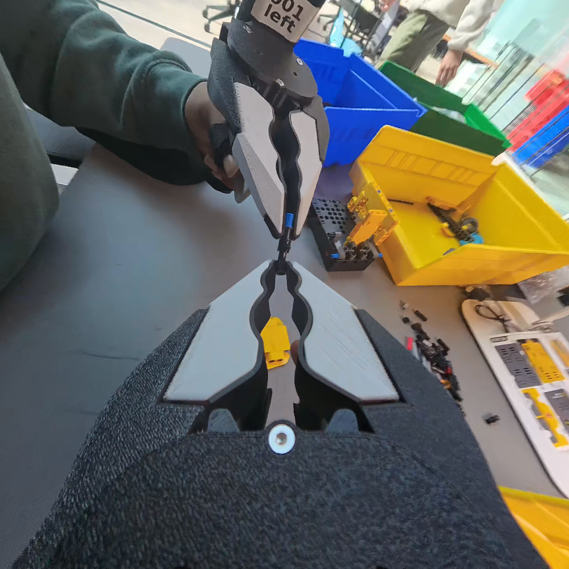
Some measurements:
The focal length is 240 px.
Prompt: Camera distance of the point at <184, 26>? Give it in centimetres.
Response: Around 225.5 cm.

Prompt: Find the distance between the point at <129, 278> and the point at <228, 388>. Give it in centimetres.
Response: Around 19.6 cm.

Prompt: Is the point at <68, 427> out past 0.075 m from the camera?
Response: Yes.

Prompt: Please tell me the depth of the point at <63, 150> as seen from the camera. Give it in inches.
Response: Around 13.0 in.

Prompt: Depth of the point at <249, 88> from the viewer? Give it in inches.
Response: Around 6.1 in.

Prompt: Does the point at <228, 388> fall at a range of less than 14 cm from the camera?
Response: Yes.

